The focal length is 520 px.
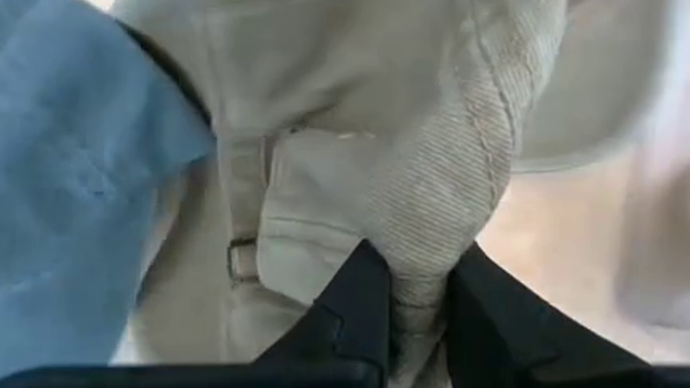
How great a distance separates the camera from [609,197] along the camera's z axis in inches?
12.65

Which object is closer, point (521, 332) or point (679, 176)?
point (521, 332)

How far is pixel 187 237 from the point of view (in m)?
0.273

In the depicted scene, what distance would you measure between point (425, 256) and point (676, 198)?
1.026 feet

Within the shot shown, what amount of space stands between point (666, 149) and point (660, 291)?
0.307 feet

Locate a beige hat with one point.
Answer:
(374,90)

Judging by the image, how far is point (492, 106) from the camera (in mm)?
91

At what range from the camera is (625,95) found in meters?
0.277

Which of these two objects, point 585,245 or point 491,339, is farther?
point 585,245

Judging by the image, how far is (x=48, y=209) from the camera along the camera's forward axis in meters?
0.221

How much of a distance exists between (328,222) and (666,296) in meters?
0.320

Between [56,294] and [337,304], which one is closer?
[337,304]

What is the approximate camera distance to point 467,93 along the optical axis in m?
0.092

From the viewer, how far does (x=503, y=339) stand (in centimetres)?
6.6

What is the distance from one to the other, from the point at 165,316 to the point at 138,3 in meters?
0.158

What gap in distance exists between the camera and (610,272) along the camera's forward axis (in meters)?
0.328

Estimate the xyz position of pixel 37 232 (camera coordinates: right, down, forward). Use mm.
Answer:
(-130, 16, 220)

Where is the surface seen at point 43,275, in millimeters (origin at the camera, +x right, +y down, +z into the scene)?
(-127, 34, 222)
